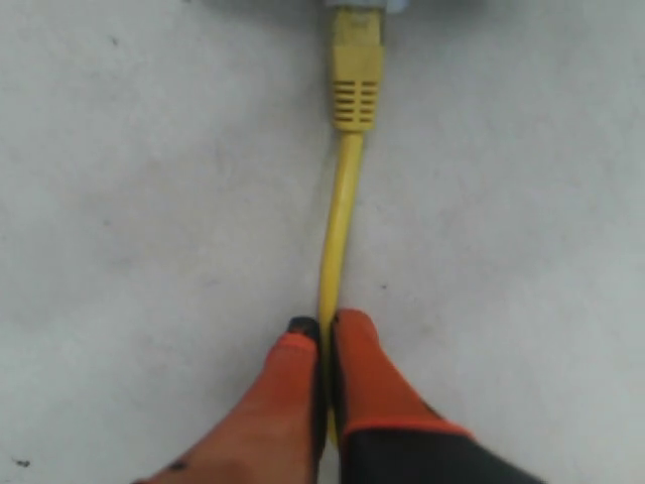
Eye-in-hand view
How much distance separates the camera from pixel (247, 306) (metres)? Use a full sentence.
The camera is separated from pixel (247, 306) by 0.131 m.
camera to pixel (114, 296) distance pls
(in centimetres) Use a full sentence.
The distance from the camera to pixel (114, 296) is 12.5 cm.
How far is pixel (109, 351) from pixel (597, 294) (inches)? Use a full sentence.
The vector from pixel (109, 351) to pixel (597, 294) has a length of 5.4 in.
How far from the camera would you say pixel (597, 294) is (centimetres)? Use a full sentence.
Measured from the camera, pixel (597, 294) is 14.9 cm away.
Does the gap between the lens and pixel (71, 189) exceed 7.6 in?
No
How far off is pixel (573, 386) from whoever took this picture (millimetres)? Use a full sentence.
The depth of pixel (573, 386) is 153 mm.
